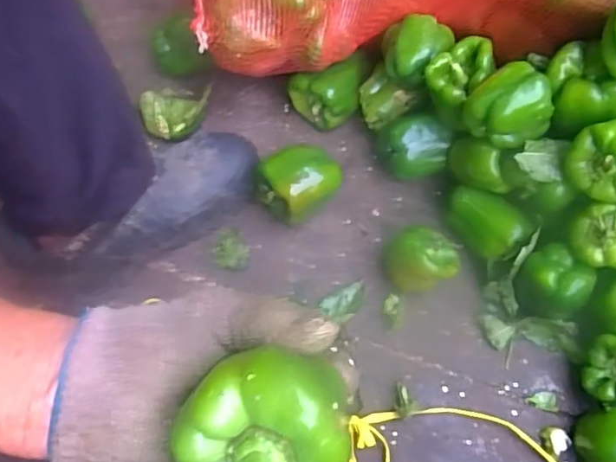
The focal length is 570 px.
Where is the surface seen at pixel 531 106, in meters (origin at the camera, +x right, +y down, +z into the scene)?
(0.202, -0.112, 0.501)

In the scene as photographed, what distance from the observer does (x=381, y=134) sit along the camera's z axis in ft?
2.247

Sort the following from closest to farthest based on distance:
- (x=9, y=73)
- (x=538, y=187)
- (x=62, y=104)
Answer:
1. (x=9, y=73)
2. (x=62, y=104)
3. (x=538, y=187)

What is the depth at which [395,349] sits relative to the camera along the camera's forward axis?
1.928ft

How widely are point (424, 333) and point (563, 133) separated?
9.52 inches

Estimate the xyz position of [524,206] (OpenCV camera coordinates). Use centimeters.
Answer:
(22.0, -2.5, 56.6)

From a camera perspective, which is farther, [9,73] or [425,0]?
[425,0]

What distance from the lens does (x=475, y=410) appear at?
554mm

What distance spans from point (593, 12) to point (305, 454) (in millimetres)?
476

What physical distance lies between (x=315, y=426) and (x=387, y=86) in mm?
509

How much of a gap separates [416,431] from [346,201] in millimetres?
263

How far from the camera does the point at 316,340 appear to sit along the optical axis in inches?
9.71

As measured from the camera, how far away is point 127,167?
537 millimetres

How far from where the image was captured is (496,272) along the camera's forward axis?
589mm

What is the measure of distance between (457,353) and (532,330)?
0.264ft

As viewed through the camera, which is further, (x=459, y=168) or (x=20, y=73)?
(x=459, y=168)

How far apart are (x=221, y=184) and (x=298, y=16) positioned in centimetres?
19.6

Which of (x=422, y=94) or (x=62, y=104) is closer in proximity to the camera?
(x=62, y=104)

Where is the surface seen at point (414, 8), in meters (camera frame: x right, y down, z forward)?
(0.115, -0.240, 0.603)

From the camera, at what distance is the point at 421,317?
600 mm

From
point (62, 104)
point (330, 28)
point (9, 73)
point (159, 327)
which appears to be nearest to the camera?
point (159, 327)

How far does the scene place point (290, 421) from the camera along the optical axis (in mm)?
222

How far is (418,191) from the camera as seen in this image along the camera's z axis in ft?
2.182
